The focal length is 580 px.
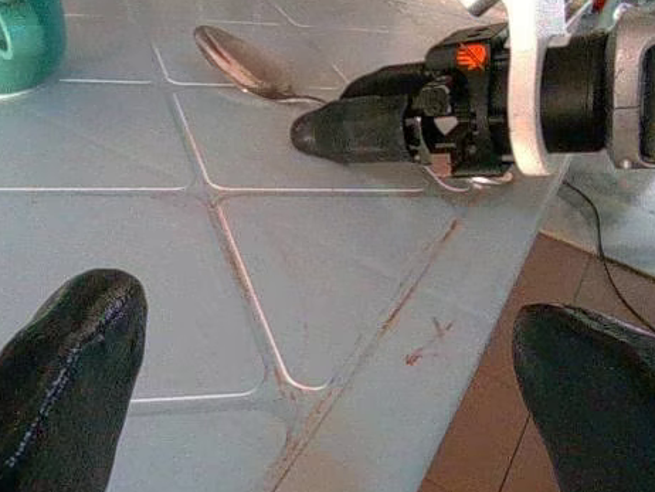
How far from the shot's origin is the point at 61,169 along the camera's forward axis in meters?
0.246

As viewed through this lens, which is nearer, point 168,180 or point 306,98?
point 168,180

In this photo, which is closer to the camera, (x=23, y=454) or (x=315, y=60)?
(x=23, y=454)

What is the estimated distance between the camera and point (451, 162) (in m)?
0.248

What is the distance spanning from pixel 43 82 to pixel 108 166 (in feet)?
0.313

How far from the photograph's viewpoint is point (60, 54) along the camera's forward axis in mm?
301

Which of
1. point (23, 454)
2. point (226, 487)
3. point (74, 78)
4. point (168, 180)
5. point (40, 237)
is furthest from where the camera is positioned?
point (74, 78)

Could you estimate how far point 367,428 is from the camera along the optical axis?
0.167 meters

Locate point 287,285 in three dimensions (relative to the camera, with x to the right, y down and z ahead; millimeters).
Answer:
(-15, 15, 210)

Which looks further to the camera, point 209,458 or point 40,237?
point 40,237

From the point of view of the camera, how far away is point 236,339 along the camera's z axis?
18.6 cm

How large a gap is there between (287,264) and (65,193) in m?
0.099

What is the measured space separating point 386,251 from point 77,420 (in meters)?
0.175

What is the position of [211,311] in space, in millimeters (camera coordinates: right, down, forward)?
(-40, 22, 194)

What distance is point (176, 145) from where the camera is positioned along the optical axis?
10.82 inches

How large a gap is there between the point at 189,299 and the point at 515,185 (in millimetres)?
174

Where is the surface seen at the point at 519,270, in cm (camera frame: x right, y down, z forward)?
(7.8, 1.0, 24.0)

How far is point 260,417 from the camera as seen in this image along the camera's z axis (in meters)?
0.164

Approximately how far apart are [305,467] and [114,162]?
168 millimetres

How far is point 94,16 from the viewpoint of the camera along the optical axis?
1.311 ft

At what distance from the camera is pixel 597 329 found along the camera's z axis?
8.4 cm

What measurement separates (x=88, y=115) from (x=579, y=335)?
0.874 ft

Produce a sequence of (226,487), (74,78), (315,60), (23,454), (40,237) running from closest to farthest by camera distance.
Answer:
(23,454)
(226,487)
(40,237)
(74,78)
(315,60)
